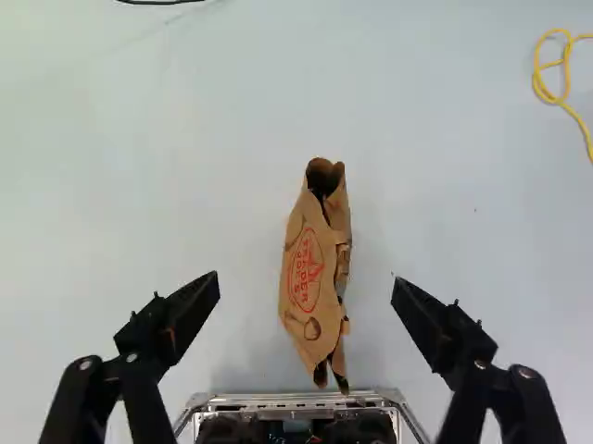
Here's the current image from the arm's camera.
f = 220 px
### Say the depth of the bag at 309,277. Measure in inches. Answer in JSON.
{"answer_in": 17.4}

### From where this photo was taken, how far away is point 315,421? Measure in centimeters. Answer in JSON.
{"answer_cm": 56.3}

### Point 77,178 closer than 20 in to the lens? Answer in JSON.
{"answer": false}

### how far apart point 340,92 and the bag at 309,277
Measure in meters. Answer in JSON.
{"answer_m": 0.607}

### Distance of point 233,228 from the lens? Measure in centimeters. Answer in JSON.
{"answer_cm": 66.9}

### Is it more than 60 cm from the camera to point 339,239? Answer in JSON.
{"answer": false}

